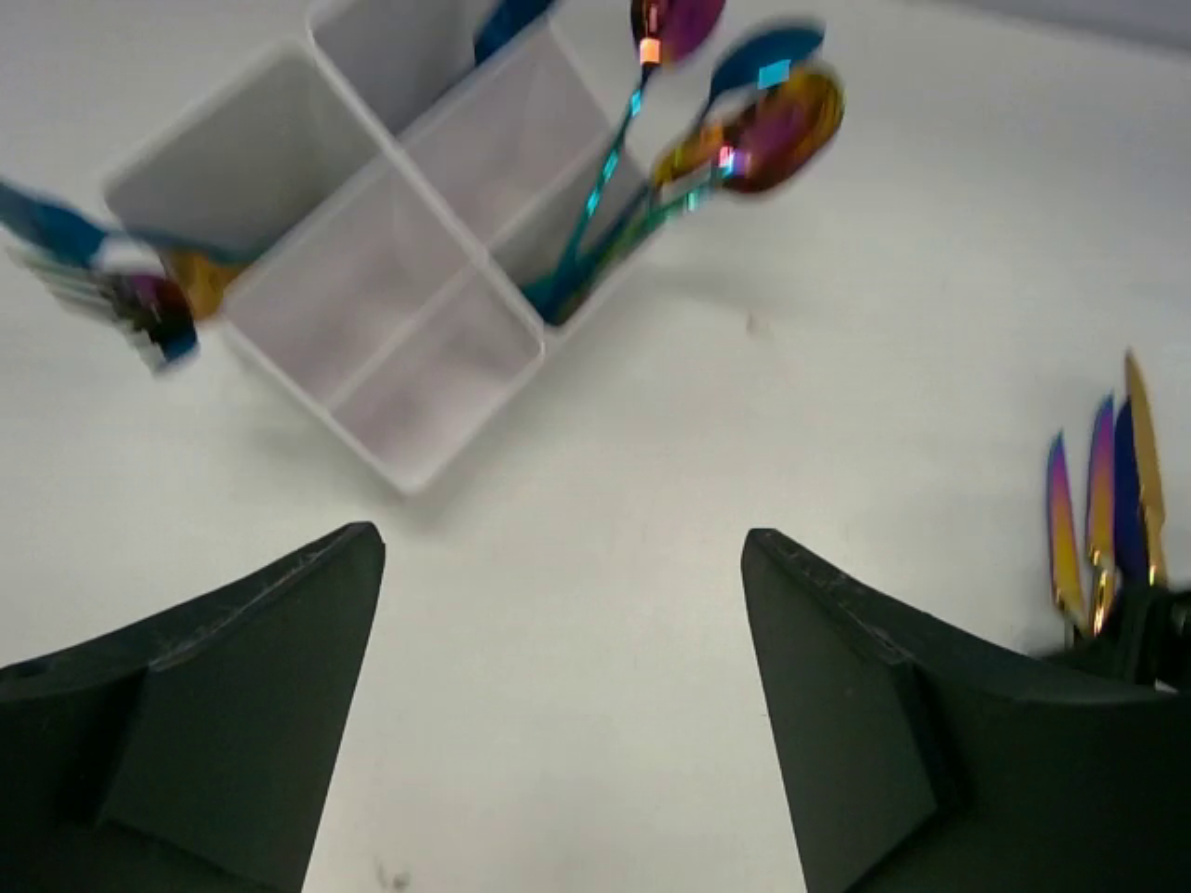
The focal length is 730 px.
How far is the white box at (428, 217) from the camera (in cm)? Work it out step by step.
Physical size ≈ 15.9 cm
Edges: (267, 56), (557, 347)
Size in pixels = √((557 − 267)² + (347 − 56)²) = 411 px
Distance = focal length × physical size / size in pixels = 730 × 15.9 / 411 = 28.2 cm
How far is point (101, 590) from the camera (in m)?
0.343
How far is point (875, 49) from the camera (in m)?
0.494
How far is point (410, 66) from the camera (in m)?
0.326
